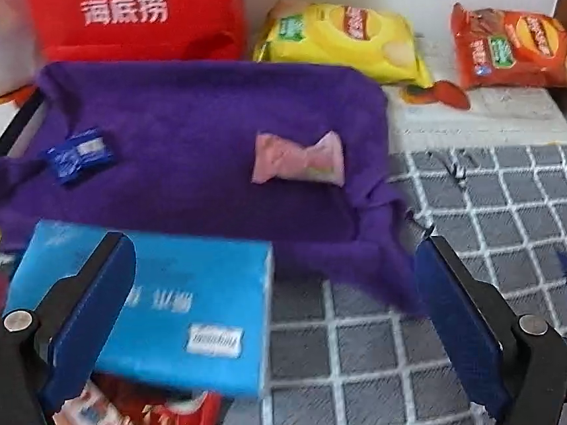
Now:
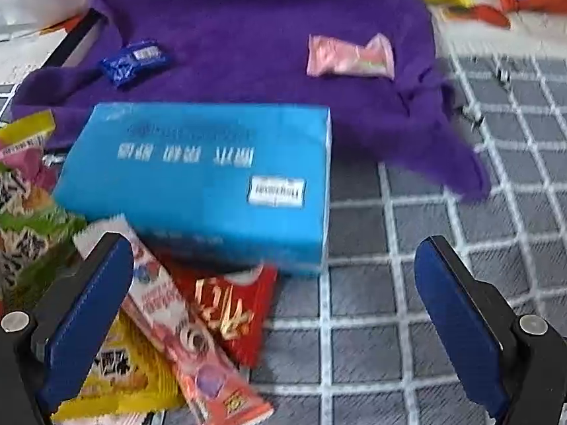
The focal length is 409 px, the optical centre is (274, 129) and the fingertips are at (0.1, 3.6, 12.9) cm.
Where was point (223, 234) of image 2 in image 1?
[165, 377]
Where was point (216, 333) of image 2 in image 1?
out of view
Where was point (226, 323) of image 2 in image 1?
out of view
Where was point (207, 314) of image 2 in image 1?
out of view
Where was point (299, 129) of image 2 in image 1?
[238, 272]
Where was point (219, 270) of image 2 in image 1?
[165, 396]
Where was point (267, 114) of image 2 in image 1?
[207, 252]
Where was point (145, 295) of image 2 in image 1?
out of view
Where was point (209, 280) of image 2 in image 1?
[155, 408]
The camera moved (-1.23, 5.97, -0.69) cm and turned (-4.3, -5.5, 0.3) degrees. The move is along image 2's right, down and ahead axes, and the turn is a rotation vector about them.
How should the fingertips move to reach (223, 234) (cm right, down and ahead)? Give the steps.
In image 1: (165, 377)
Lens distortion: too large to triangulate
Estimated depth ≈ 18.9 cm
Right of the camera ≈ -2.4 cm
Down from the camera ≈ 5.0 cm
From the fingertips = (right, down, depth) − fingertips = (-2.4, 5.0, 18.9) − (0.1, 3.6, 12.9) = (-2.5, 1.4, 6.0) cm
Between the fingers? no
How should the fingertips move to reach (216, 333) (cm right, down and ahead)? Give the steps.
In image 1: out of view, so can't triangulate
Estimated depth ≈ 18.5 cm
Right of the camera ≈ -2.9 cm
Down from the camera ≈ 10.2 cm
From the fingertips = (right, down, depth) − fingertips = (-2.9, 10.2, 18.5) − (0.1, 3.6, 12.9) = (-3.0, 6.6, 5.6) cm
Between the fingers? no
